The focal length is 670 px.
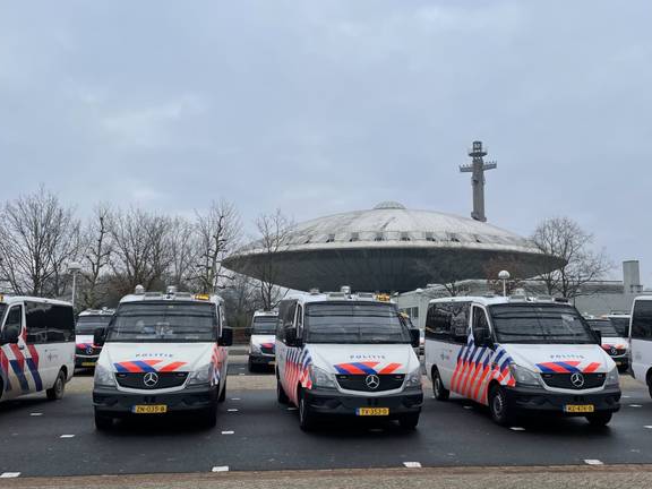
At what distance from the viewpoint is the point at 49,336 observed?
550 inches

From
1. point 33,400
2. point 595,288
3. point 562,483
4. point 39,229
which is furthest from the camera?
point 595,288

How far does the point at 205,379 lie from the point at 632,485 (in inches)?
231

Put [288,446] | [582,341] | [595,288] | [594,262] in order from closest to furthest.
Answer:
[288,446]
[582,341]
[594,262]
[595,288]

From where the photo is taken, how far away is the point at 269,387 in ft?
54.6

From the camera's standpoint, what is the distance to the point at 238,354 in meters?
31.3

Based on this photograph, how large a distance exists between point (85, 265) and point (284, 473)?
37149 mm

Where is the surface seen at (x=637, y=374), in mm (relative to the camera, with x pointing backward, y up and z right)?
(-14442, -2794, 6720)

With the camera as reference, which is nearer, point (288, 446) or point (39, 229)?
point (288, 446)

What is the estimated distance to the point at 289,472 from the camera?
25.5ft

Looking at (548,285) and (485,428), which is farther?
(548,285)

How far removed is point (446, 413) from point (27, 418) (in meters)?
7.42

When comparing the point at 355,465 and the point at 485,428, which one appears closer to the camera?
the point at 355,465

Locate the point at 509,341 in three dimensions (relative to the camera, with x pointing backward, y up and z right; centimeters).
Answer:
(-1117, -161, 306)

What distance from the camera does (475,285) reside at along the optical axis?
167ft

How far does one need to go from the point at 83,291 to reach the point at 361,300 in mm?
35901

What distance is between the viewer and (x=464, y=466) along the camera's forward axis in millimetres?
8080

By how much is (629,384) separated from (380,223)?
53.2 m

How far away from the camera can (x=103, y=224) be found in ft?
137

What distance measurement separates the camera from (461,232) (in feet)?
225

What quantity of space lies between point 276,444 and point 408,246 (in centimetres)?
5391

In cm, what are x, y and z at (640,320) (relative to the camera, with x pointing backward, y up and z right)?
(-1448, -165, 679)

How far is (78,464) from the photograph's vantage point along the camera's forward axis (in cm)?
817
